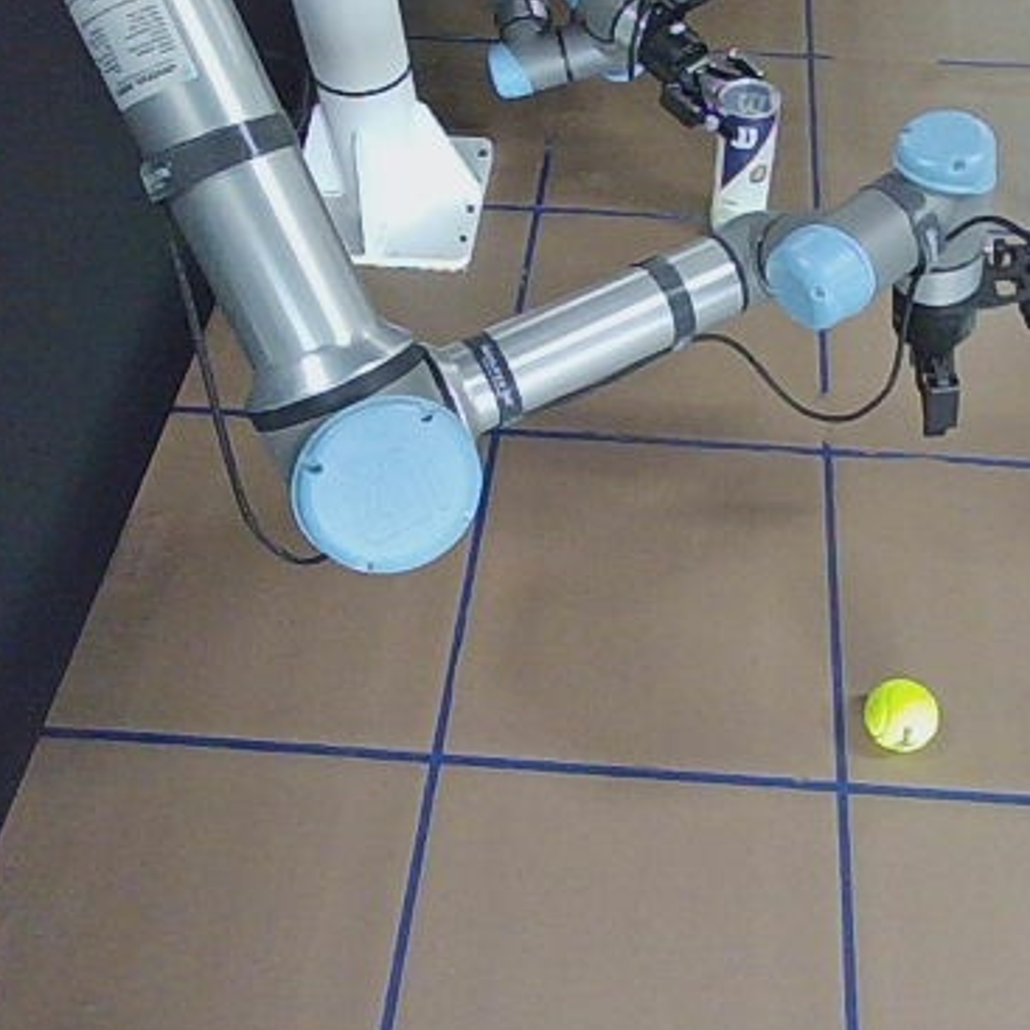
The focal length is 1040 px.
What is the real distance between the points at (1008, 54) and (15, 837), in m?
1.740
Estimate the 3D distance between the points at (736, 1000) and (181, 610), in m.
0.688
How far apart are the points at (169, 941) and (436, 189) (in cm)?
96.4
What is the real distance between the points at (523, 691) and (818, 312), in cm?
51.1
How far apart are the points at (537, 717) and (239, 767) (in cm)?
29.3
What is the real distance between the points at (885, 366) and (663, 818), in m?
0.637
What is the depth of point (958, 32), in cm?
173.3
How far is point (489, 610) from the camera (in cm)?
111.4
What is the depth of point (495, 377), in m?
0.809
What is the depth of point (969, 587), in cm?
113.1
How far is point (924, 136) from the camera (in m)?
0.786
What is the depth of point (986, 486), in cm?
121.0
